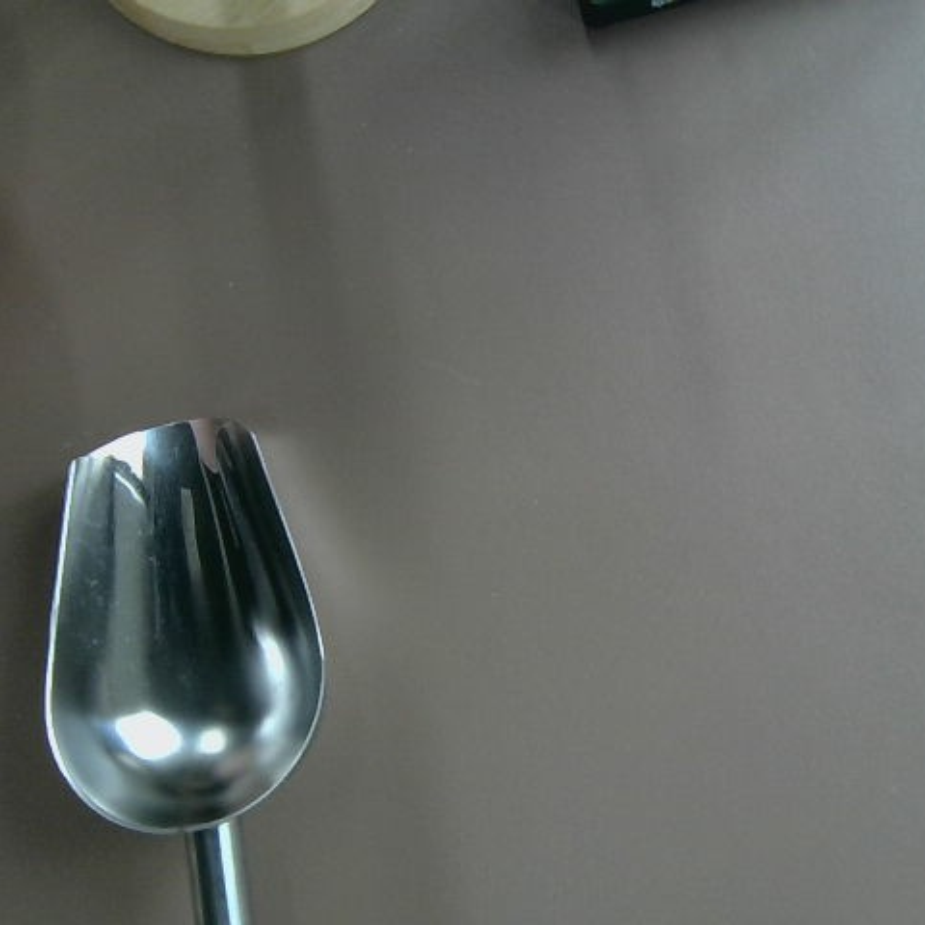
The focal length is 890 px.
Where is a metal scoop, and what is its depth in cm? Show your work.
Pixel: (182, 704)
Endpoints: (185, 422), (185, 831)
Apparent size = 831 - 422 = 409 px
Actual size ≈ 14.8 cm
Distance = focal length * actual size / apparent size = 890 * 14.8 / 409 = 32.2 cm
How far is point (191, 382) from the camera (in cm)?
35.9
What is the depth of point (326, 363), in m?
0.361
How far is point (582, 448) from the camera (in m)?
0.362
